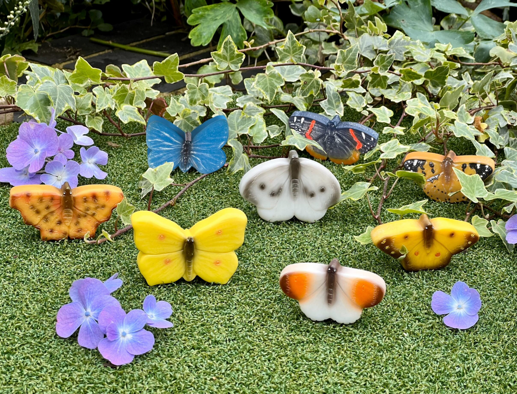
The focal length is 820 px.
(1) What's the 3D distance the purple flower on grass located at (85, 313) to the ivy leaf located at (410, 208) in mm? No need to be exact. Format: JSON
Solution: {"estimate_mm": 241}
(2) What's the range from the camera to the purple flower on grass located at (85, 313) in mm? No need to be exact. Format: JSON
Solution: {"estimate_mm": 521}
(3) Measure the painted butterfly figurine located at (188, 246) to the yellow butterfly stone with orange spot located at (424, 240), straight line. [mm] No need to be exact. Format: JSON
Solution: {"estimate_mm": 163}
(4) does the camera sit more than 1000 mm from the yellow butterfly stone with orange spot located at (424, 240)
Format: JSON
Solution: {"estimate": false}
